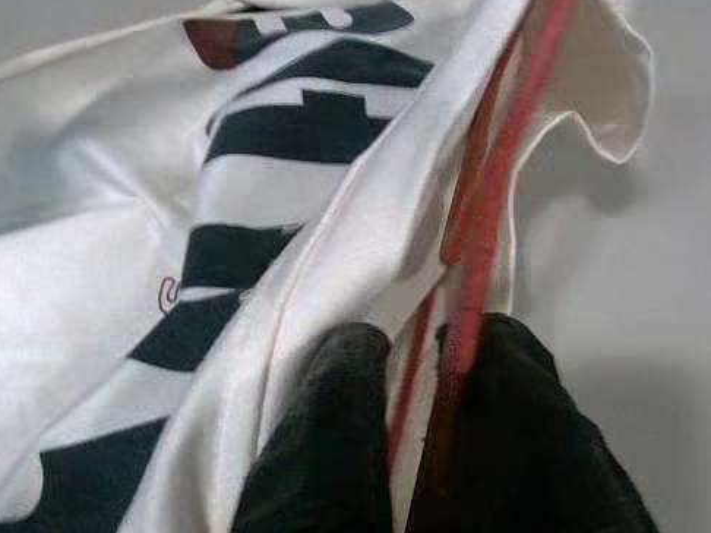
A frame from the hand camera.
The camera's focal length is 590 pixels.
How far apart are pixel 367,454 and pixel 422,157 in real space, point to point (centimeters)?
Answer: 6.1
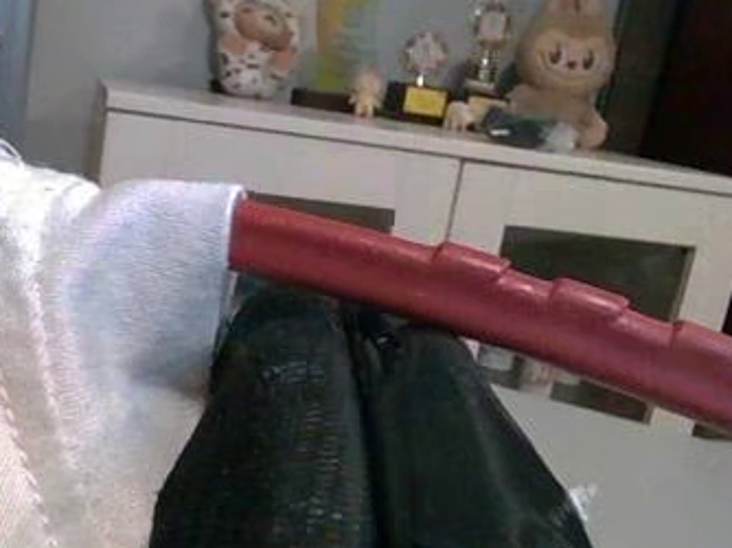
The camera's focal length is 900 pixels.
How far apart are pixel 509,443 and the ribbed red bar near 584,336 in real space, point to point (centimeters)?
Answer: 1.7
